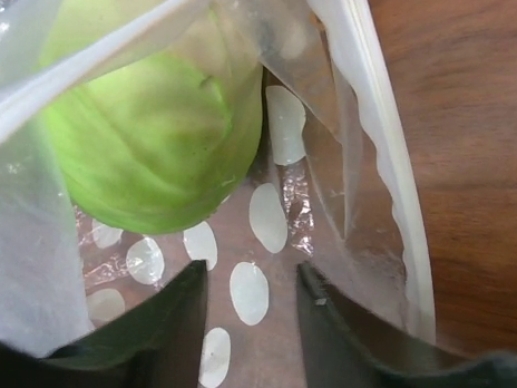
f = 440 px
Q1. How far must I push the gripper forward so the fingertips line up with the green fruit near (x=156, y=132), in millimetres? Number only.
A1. 20

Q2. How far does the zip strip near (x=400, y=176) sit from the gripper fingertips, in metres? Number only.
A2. 0.057

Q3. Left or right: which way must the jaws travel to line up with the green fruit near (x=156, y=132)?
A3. left

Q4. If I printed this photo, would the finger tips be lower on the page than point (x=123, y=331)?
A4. no

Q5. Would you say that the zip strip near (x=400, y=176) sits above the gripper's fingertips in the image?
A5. yes

